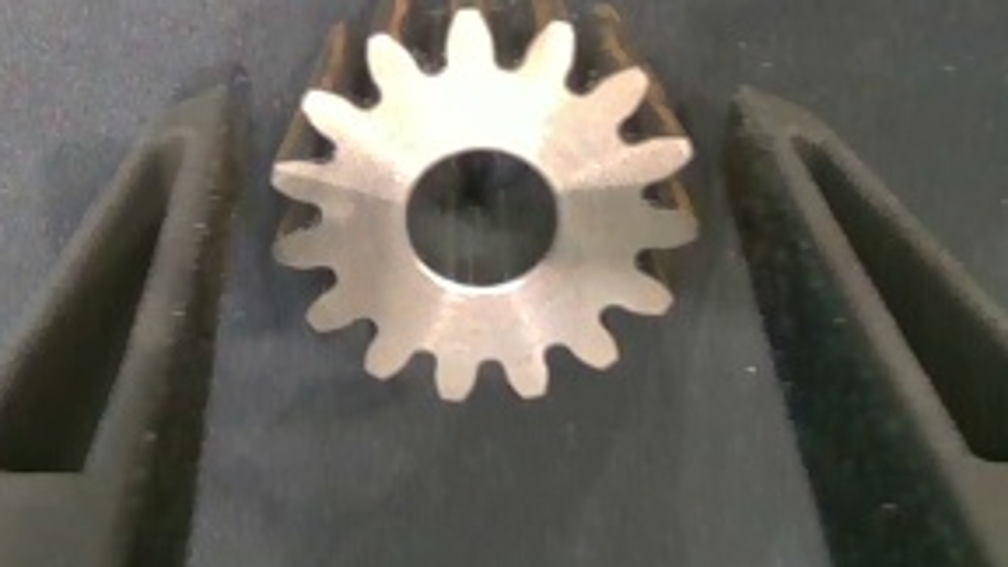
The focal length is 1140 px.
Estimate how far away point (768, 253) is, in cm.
10.8
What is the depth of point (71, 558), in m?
0.072
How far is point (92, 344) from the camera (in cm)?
9.2
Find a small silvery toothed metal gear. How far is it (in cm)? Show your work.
Position in the image: (547, 211)
Opposite edges: (315, 268), (662, 94)
Span in pixels = √((662 - 315)² + (268 - 94)²) = 388 px
Real span ≈ 3.9 cm
Distance from the camera = focal length × real span / span in pixels = 1140 × 3.9 / 388 = 11.5 cm
